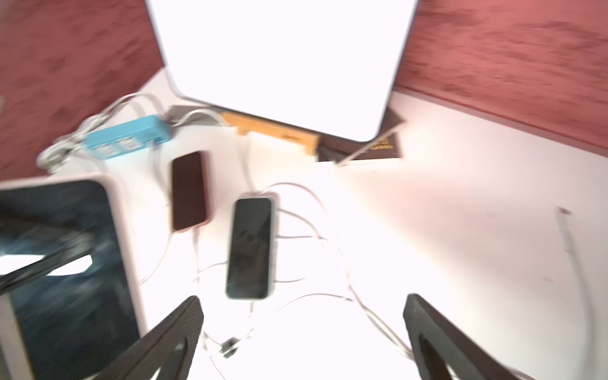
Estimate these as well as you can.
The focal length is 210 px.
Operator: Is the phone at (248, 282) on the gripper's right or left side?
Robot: My answer: left.
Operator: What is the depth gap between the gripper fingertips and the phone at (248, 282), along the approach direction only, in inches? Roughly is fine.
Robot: Still 7 inches.
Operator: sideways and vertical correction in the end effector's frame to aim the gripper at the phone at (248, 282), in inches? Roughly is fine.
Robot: It's 3 inches to the left and 7 inches down in the gripper's frame.
